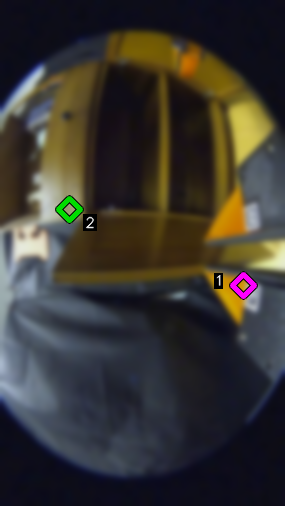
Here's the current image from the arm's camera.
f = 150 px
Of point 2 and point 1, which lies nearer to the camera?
point 1
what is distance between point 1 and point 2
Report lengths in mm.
375 mm
